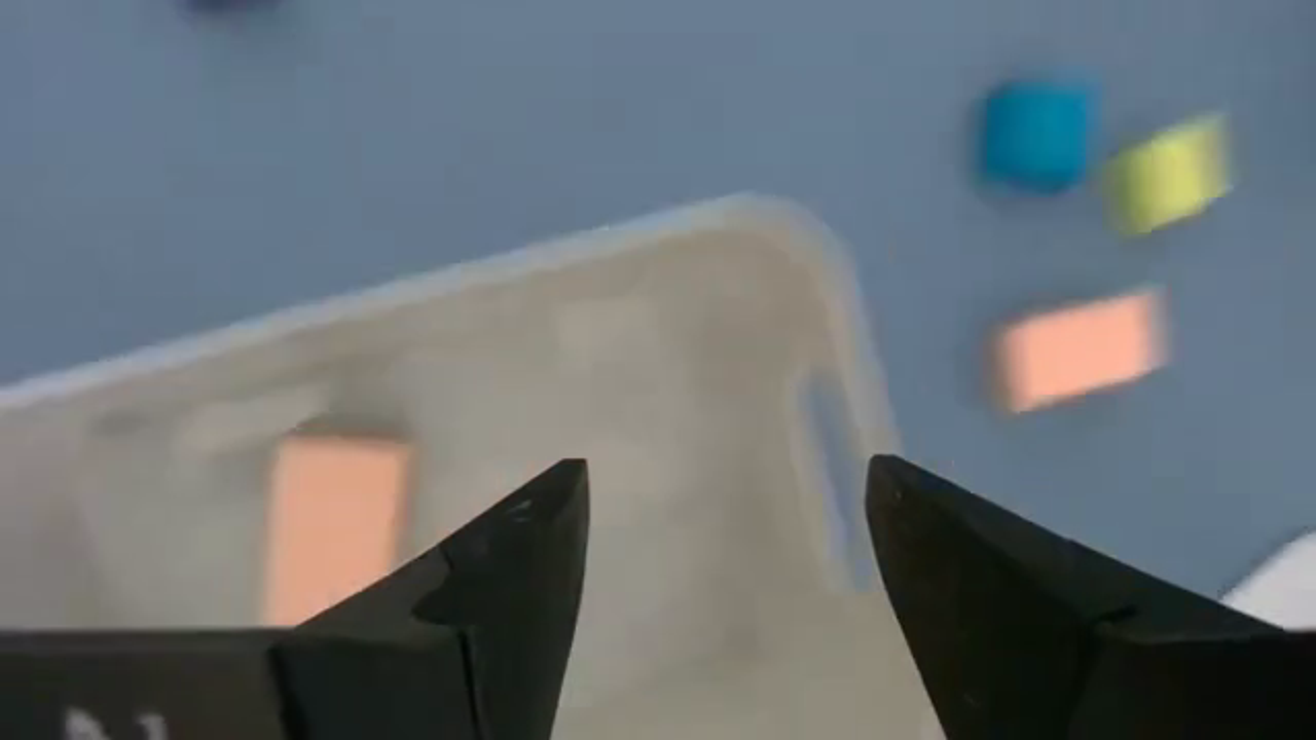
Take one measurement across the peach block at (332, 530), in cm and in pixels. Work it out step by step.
Physical size ≈ 3.0 cm
Edges: (265, 524), (400, 537)
Size in pixels = √((400 − 265)² + (537 − 524)²) = 136 px
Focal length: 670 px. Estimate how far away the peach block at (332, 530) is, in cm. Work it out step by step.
Depth = focal length × physical size / size in pixels = 670 × 3.0 / 136 = 14.8 cm
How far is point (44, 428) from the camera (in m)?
0.164
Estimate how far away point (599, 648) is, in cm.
20.8
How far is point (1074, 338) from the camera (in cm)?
23.7
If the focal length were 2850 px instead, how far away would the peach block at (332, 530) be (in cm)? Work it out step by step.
Depth = focal length × physical size / size in pixels = 2850 × 3.0 / 136 = 62.9 cm
